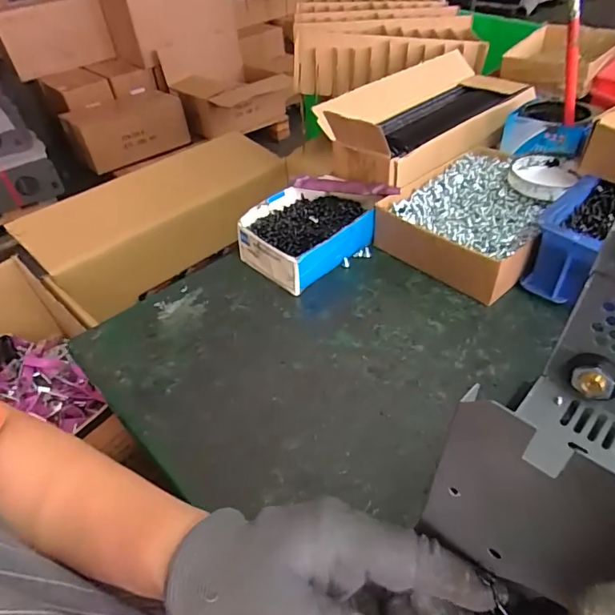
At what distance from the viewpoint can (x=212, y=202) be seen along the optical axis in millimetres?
932

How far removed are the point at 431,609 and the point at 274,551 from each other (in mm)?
75

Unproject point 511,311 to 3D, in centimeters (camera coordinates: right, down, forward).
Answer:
(20.6, 0.4, 46.0)

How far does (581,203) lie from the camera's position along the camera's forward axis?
46.9 centimetres

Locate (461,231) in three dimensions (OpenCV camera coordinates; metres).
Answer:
(0.171, -0.085, 0.506)

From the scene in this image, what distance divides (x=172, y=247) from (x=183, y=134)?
5.230 ft

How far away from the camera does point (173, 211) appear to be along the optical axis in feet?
2.93

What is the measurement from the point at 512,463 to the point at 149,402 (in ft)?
1.06

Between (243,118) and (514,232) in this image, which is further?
(243,118)

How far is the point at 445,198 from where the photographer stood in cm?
55.0

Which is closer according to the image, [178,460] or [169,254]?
[178,460]

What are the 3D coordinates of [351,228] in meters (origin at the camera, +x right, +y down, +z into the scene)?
(0.049, -0.086, 0.498)

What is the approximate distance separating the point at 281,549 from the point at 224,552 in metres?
0.03

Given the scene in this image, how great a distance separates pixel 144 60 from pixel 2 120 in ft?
2.77

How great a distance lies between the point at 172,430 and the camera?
37.7cm

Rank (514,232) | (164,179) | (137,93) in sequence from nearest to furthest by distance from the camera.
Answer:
(514,232) < (164,179) < (137,93)

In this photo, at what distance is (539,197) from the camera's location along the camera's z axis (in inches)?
19.92

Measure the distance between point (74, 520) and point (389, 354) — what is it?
0.28 metres

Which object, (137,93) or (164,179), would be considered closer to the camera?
(164,179)

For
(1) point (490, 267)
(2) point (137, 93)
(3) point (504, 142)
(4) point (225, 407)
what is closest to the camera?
(4) point (225, 407)

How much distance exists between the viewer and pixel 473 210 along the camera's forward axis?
536mm

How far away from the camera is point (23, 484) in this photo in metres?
0.27

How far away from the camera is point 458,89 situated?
685 millimetres
